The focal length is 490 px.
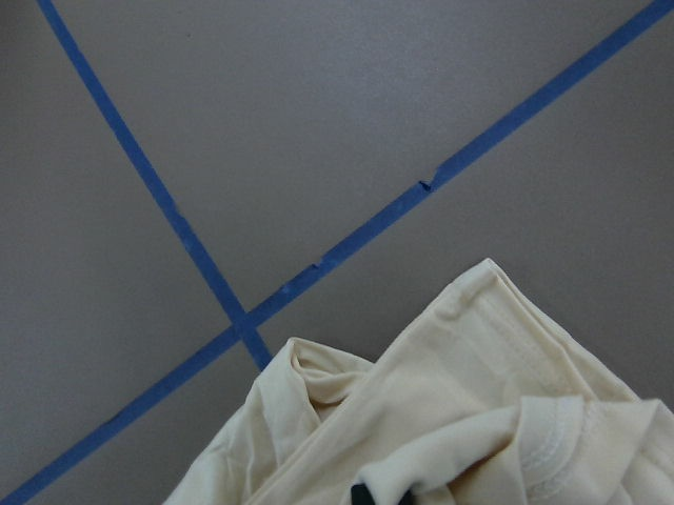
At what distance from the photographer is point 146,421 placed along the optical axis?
0.28 m

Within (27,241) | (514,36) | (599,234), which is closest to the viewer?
(599,234)

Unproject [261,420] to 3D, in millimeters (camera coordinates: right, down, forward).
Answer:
(-39, 86, 247)

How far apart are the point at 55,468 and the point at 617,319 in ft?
1.04

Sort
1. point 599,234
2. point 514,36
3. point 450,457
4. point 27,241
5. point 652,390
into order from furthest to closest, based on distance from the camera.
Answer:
point 27,241 → point 514,36 → point 599,234 → point 652,390 → point 450,457

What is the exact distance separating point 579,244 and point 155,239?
0.782 feet

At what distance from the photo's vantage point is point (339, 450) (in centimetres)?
23.3

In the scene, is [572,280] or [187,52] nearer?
[572,280]

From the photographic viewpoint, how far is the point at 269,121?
29.7 centimetres

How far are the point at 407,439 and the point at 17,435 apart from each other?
23.7 centimetres

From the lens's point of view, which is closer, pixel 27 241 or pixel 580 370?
pixel 580 370

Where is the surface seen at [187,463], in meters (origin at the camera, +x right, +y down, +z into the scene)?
(-0.082, 0.116, 0.265)

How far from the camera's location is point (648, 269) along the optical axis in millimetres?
229

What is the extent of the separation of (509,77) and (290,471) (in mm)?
235

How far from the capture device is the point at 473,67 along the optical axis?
27.2 centimetres

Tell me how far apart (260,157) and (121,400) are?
164 millimetres

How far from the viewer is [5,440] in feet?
0.97

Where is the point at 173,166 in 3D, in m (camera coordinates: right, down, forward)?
(-0.104, -0.053, 0.307)

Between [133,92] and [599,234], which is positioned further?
[133,92]

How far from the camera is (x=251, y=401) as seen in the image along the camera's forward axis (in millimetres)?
248

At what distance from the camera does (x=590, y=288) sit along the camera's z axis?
233 millimetres

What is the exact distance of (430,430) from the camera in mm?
226

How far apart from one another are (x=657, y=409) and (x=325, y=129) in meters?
0.21
